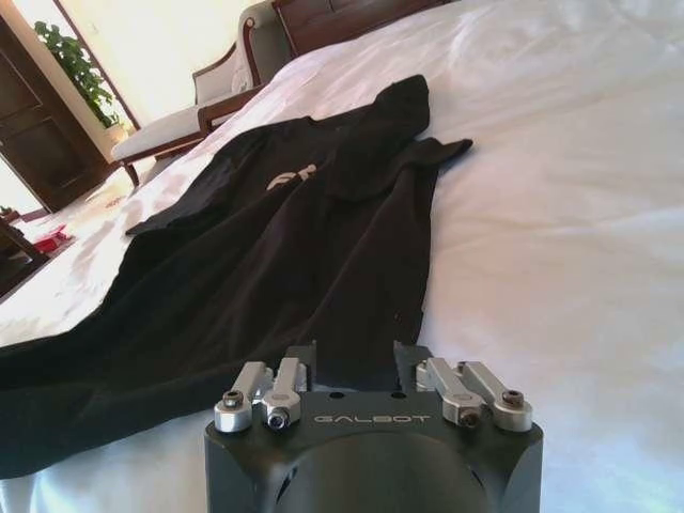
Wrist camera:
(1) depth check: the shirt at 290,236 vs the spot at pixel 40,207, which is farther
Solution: Farther: the spot at pixel 40,207
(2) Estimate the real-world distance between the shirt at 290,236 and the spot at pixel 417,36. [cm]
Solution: It's about 87.7cm.
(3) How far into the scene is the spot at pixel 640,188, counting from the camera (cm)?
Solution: That's 30.1cm.
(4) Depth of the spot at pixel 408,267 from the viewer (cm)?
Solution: About 32.0cm.
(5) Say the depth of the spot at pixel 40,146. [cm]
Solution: 417.4cm, roughly.
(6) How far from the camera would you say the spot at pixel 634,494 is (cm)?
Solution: The camera is 17.5cm from the spot at pixel 634,494.
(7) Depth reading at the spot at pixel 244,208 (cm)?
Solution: About 52.2cm.
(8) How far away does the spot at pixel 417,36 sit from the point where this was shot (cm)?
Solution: It's roughly 105.5cm from the lens.
